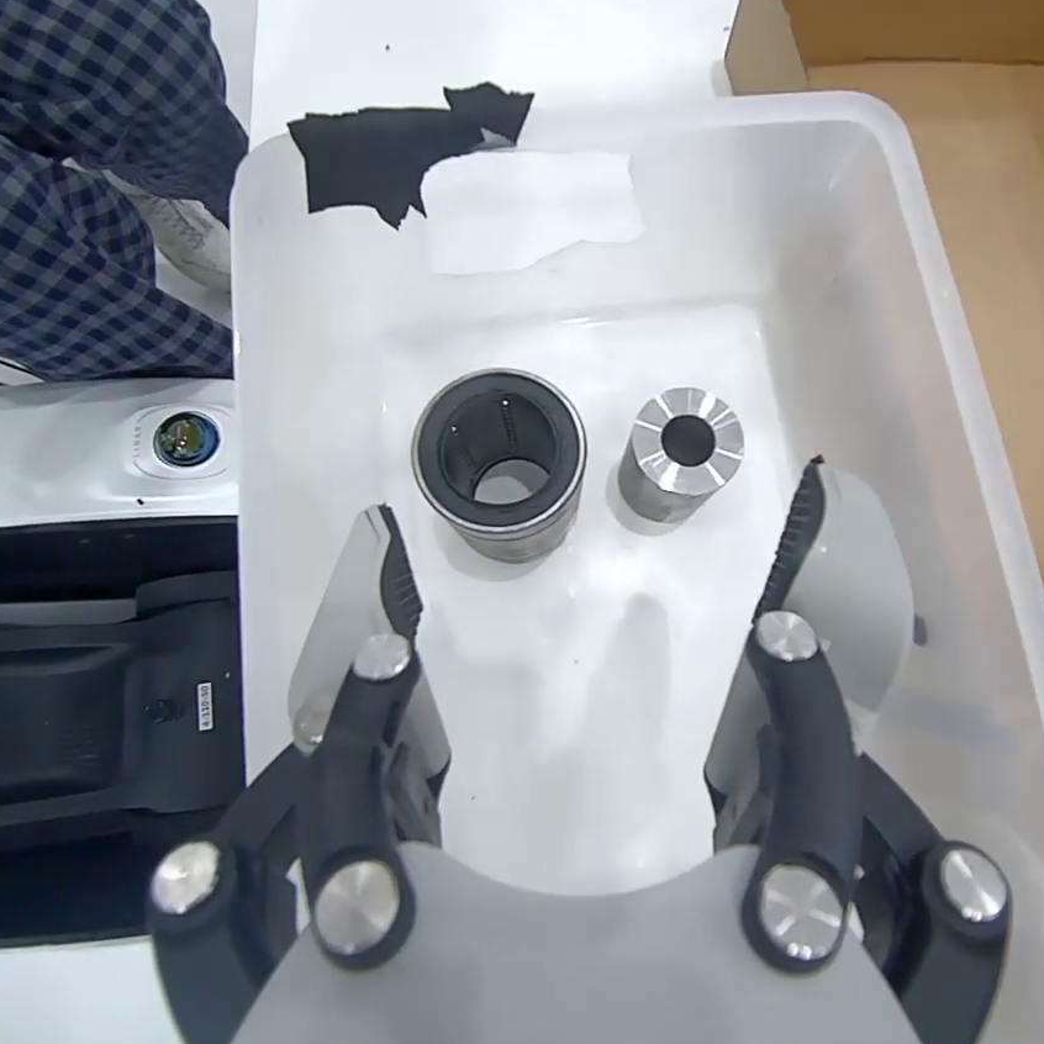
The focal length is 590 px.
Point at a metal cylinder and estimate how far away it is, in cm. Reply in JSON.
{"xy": [689, 443], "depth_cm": 19.9}
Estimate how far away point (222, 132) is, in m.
0.517
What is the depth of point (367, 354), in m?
0.249
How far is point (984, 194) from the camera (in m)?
0.282
